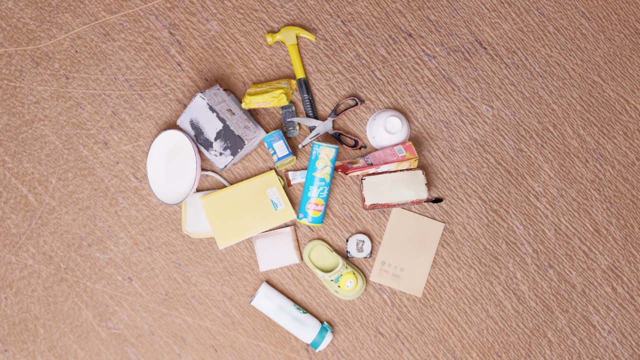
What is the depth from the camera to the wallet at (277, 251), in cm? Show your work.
Opposite edges: (255, 253), (298, 243)
Physical size parallel to the image plane ≈ 11.5 cm
Size in the image = √((298 − 255)² + (253 − 243)²) = 44 px
Focal length ≈ 460 px
Depth = focal length × physical size / size in the image = 460 × 11.5 / 44 = 120.2 cm
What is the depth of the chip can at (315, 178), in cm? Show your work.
Opposite edges: (325, 143), (308, 225)
Physical size parallel to the image plane ≈ 21.4 cm
Size in the image = √((325 − 308)² + (225 − 143)²) = 84 px
Depth = focal length × physical size / size in the image = 460 × 21.4 / 84 = 117.2 cm
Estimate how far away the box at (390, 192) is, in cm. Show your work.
Opposite edges: (360, 194), (427, 186)
Physical size parallel to the image plane ≈ 17.2 cm
Size in the image = √((427 − 360)² + (194 − 186)²) = 67 px
Depth = focal length × physical size / size in the image = 460 × 17.2 / 67 = 118.1 cm
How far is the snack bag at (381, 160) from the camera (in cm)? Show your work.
Opposite edges: (334, 167), (418, 156)
Physical size parallel to the image plane ≈ 21.8 cm
Size in the image = √((418 − 334)² + (167 − 156)²) = 85 px
Depth = focal length × physical size / size in the image = 460 × 21.8 / 85 = 118.0 cm
